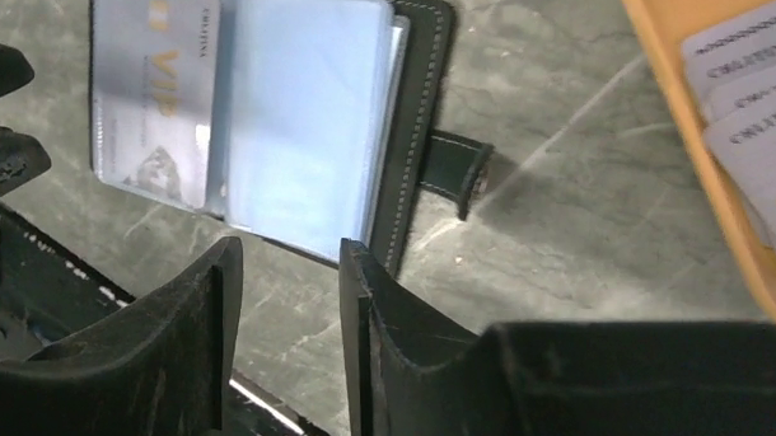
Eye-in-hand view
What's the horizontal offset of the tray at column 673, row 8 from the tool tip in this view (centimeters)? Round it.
About 10 centimeters to the right, I think.
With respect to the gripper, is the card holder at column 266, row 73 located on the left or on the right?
Going by the photo, left.
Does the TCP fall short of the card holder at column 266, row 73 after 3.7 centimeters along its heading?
Yes
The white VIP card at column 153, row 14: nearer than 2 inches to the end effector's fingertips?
No
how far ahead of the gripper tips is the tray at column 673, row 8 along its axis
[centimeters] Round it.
Estimated 4 centimeters.
